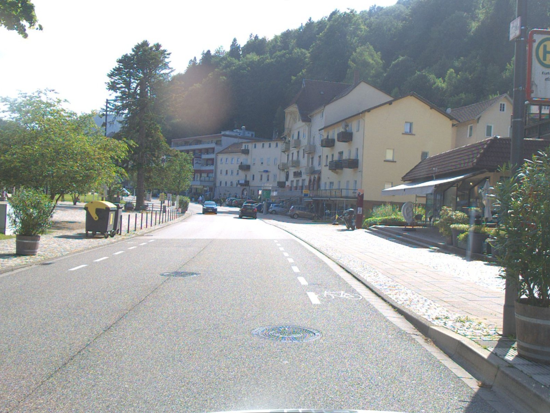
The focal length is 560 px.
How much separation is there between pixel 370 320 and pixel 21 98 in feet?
84.2

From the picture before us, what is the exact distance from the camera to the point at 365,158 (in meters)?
64.3

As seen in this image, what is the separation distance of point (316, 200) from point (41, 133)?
5538cm

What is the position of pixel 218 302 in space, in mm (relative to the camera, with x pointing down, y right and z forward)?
(1431, -876, 8688)

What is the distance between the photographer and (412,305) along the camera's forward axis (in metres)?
8.65

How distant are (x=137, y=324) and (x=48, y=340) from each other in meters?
1.16

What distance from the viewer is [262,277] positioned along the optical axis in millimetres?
11663

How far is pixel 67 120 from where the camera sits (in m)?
28.4

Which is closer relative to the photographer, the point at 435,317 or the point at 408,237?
the point at 435,317

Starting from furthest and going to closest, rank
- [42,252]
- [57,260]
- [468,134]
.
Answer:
[468,134]
[42,252]
[57,260]

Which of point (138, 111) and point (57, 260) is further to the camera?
point (138, 111)

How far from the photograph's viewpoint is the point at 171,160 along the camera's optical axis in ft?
192

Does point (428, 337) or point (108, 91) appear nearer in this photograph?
point (428, 337)

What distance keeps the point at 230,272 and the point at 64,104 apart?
20.1 m

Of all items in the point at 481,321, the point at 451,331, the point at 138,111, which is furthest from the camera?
the point at 138,111

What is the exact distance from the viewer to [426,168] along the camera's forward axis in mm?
33638

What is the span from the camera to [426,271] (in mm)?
13448

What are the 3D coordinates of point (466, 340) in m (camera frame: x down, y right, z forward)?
(1.37, 2.06, 5.95)

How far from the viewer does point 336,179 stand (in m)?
73.8

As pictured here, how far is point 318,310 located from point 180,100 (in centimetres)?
5563

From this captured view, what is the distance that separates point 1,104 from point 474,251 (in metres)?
20.8

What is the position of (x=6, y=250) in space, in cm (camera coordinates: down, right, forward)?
(120, -771, 1609)

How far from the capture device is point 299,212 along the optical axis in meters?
70.0
